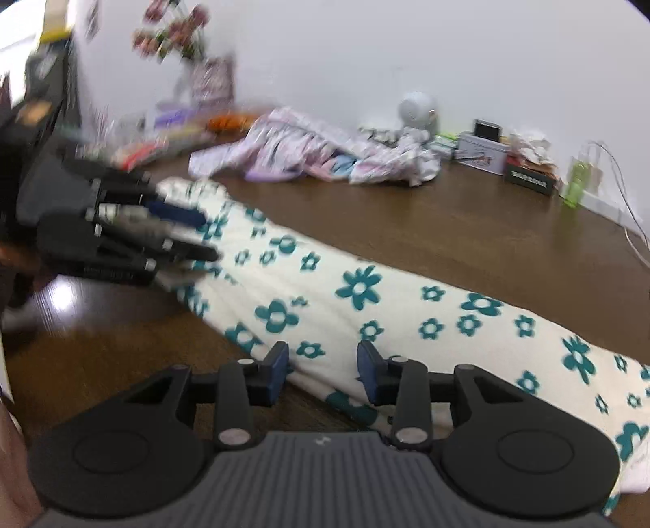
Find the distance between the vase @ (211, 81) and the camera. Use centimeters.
78.1
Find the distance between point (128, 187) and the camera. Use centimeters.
20.4
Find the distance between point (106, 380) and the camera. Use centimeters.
15.6
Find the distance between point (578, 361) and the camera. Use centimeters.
12.4
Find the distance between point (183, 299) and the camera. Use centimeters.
21.8
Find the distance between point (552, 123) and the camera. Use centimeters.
43.5
